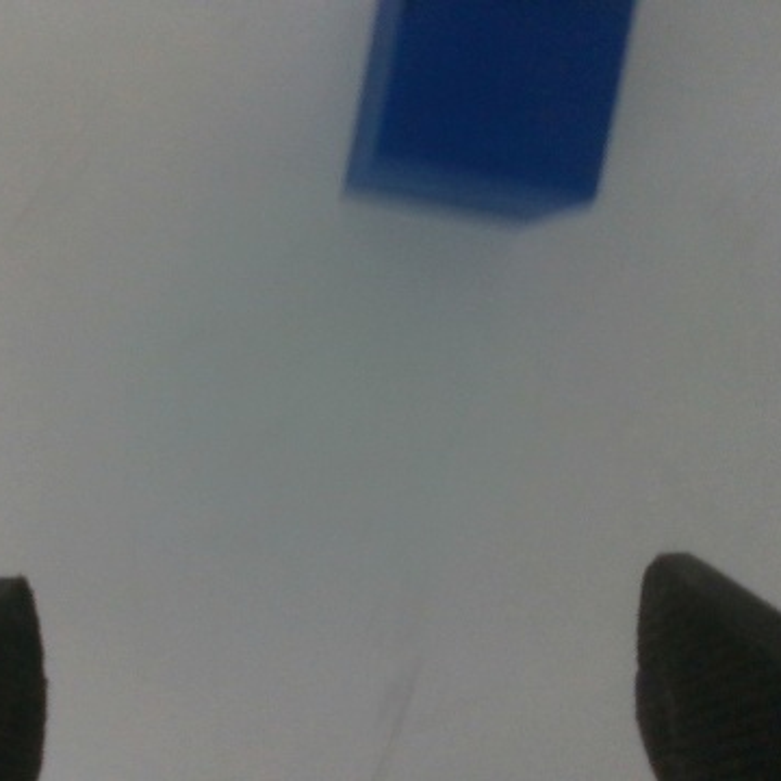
Tell me the horizontal and vertical moves to align the end effector with the blue cube. Answer in millimetres. Digits only. Use signs: + is right and down.
[31, -56]
How far does the TCP still need to travel forward to reach the level of the blue cube, in millimetres? Digits only.
108
